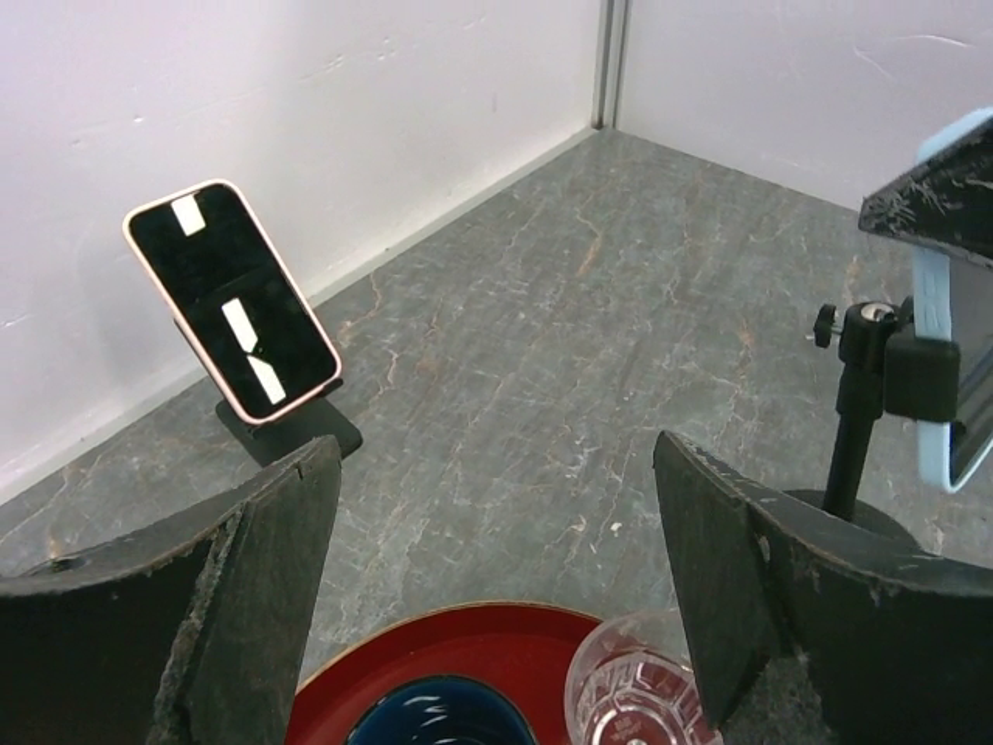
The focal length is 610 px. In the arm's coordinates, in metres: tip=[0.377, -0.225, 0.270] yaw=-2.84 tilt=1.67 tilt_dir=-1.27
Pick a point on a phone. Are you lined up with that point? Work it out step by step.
Phone: pixel (233, 295)
Spot straight below the gripper: (534, 741)
Error right in the picture: about -0.181 m
Error up in the picture: about 0.219 m
Picture right, in the arm's axes = (cos(yaw), sin(yaw)) = (cos(-2.84), sin(-2.84)) = (-0.955, -0.297)
Picture up, in the arm's axes = (-sin(yaw), cos(yaw)) = (0.297, -0.955)
Move = error right * picture right + error up * picture up = -0.181 * (-0.955, -0.297) + 0.219 * (0.297, -0.955) = (0.238, -0.155) m
New position = tip + move = (0.377, -0.225) + (0.238, -0.155) = (0.615, -0.380) m
Length of the move = sqrt(0.238^2 + (-0.155)^2) = 0.284 m
Lined up (within 0.02 m)? 0.284 >= 0.02, so no
